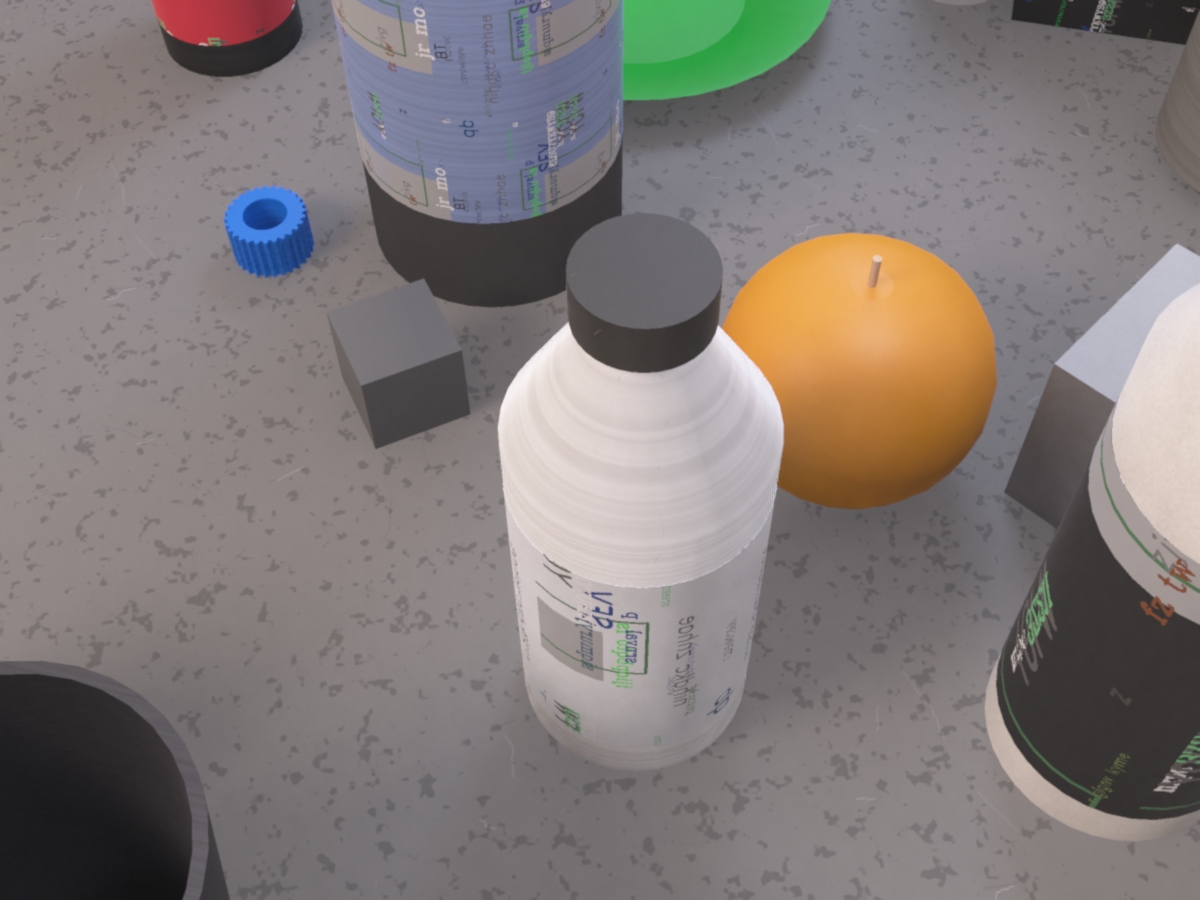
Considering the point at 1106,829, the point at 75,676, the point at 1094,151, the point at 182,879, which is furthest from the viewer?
the point at 1094,151

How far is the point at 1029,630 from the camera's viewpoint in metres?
0.355

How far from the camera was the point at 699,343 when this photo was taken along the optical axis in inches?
10.86

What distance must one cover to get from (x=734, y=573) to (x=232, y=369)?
0.221 meters

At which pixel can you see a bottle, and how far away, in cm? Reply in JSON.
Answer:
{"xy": [639, 500], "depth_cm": 29.2}

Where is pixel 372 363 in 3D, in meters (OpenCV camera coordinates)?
(-0.068, -0.026, 0.432)

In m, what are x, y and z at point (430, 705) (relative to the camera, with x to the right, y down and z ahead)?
(-0.047, 0.071, 0.401)

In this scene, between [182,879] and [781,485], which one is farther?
[781,485]

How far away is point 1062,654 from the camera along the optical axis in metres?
0.336

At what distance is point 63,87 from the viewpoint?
21.87 inches

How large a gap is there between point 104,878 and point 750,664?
7.05 inches

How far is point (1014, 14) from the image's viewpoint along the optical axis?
57.1cm

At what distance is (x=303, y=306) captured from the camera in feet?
1.602

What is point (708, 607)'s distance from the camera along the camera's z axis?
1.066 ft

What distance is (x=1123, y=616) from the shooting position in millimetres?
307

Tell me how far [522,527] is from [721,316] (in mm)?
188

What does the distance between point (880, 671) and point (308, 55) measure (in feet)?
1.090

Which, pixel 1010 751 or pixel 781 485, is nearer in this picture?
pixel 1010 751
